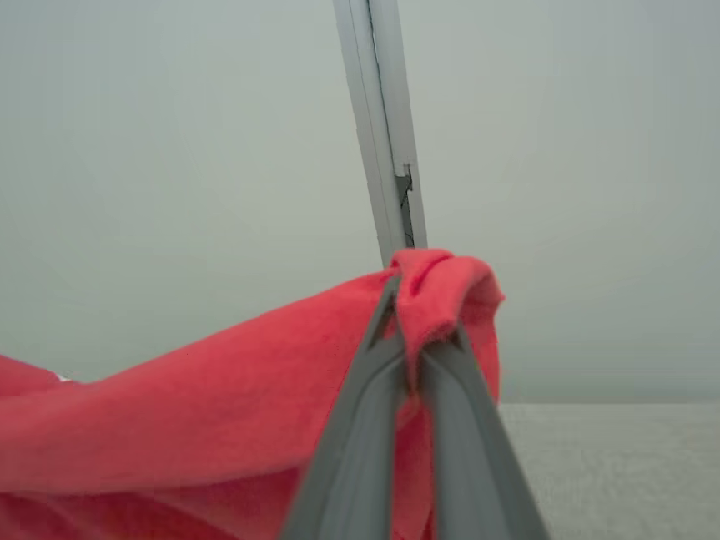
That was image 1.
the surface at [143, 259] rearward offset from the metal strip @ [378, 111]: 204 millimetres
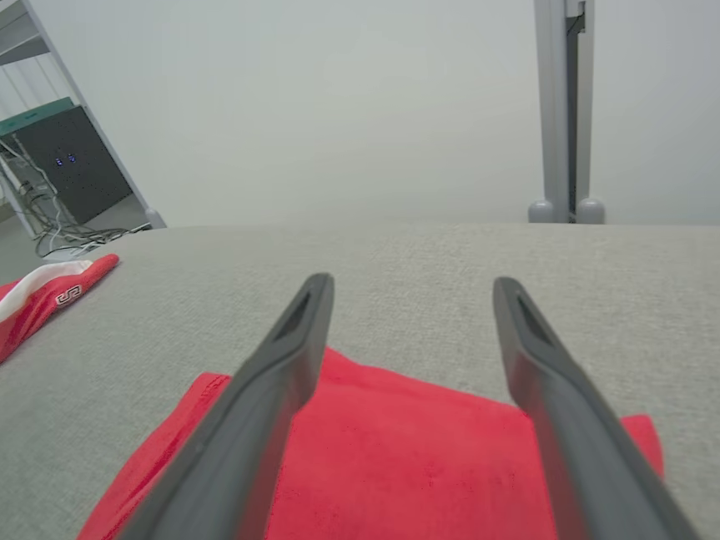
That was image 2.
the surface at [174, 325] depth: 353 millimetres
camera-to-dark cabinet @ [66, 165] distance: 1996 millimetres
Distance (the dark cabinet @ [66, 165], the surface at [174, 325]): 2083 millimetres
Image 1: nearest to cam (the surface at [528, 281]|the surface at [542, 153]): The surface at [542, 153]
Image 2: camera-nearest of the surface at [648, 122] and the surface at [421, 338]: The surface at [421, 338]
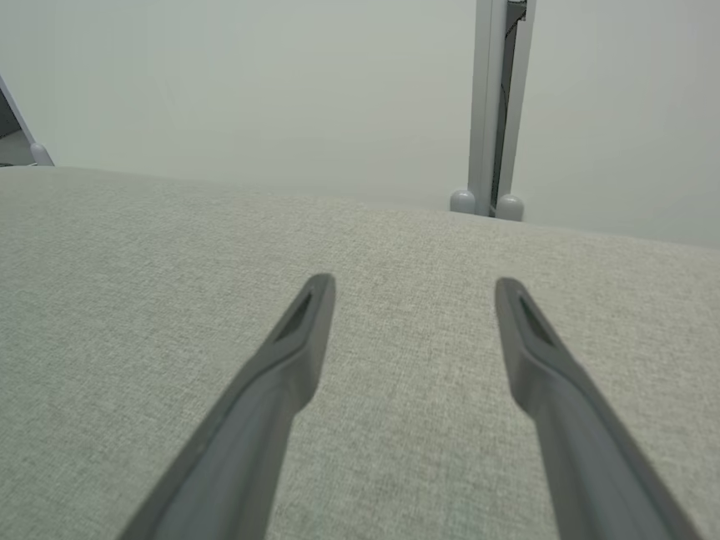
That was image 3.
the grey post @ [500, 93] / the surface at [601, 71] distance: 125 millimetres
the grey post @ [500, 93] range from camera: 518 millimetres
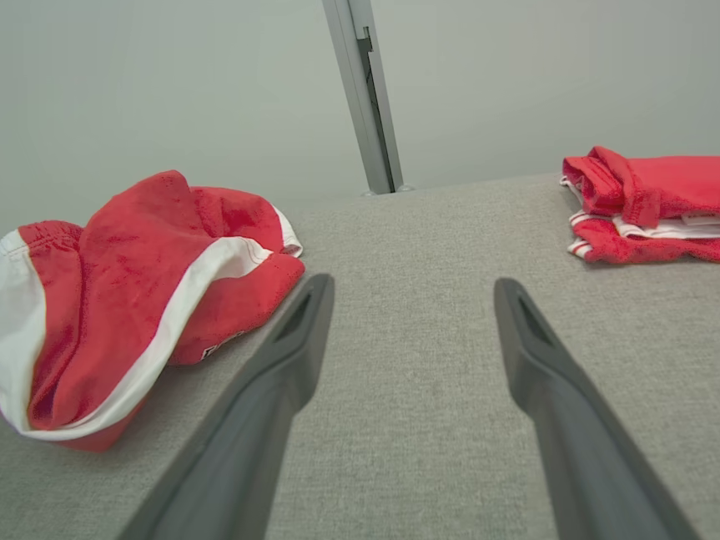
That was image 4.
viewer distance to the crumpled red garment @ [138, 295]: 241 millimetres
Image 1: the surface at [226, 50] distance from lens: 509 millimetres
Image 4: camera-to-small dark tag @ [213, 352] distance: 273 millimetres
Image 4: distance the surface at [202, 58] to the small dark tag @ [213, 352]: 585 millimetres
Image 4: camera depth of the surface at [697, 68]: 532 millimetres
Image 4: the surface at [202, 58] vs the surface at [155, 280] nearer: The surface at [155, 280]
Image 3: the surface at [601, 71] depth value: 442 millimetres
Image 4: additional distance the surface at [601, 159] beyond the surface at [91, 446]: 94 millimetres
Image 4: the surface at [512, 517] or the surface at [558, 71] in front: The surface at [512, 517]
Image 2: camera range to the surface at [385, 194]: 746 millimetres
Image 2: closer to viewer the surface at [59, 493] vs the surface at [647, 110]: The surface at [59, 493]
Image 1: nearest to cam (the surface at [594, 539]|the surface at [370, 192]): The surface at [594, 539]
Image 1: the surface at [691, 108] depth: 385 millimetres
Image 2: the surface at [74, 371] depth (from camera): 338 millimetres
